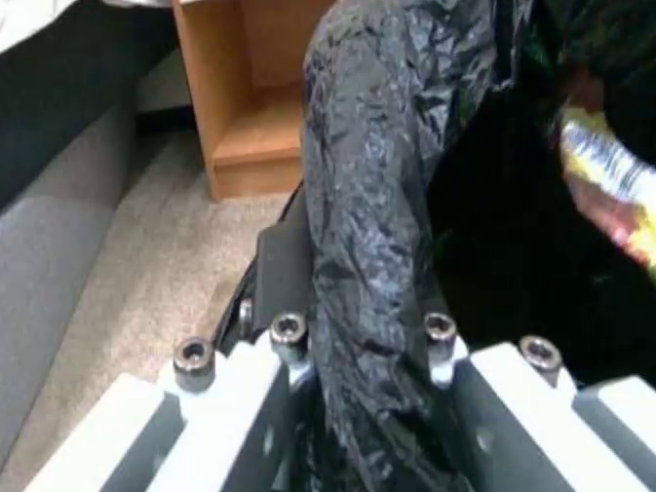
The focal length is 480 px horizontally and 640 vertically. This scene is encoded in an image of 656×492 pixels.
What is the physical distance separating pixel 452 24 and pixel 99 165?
33.41 inches

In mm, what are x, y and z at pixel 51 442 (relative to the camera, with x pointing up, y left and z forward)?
(-169, 316, 523)

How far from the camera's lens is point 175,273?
73.5 centimetres

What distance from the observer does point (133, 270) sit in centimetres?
75.5

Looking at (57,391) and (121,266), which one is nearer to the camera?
(57,391)

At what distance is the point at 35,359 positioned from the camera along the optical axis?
572mm

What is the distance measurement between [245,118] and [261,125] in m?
0.06

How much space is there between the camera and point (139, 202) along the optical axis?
93.0cm

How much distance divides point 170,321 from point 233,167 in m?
0.28

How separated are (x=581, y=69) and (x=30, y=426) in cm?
61.2

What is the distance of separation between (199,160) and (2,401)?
1.971 feet

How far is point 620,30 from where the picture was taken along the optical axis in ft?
0.51

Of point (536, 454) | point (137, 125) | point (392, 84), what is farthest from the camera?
point (137, 125)

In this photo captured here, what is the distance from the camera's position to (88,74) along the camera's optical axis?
659 millimetres

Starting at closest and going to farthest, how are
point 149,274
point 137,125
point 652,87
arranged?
point 652,87, point 149,274, point 137,125

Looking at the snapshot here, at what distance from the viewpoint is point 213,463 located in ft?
0.23

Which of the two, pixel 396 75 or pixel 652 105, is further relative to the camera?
pixel 652 105

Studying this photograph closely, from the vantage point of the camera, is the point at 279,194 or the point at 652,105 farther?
the point at 279,194

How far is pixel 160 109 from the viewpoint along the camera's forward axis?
116.9cm

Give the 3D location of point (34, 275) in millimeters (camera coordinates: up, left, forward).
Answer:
(-29, 377, 582)

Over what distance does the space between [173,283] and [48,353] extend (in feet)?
0.61

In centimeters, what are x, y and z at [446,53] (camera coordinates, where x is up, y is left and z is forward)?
(3.6, -2.9, 12.0)

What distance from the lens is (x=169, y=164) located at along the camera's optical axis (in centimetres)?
103.7
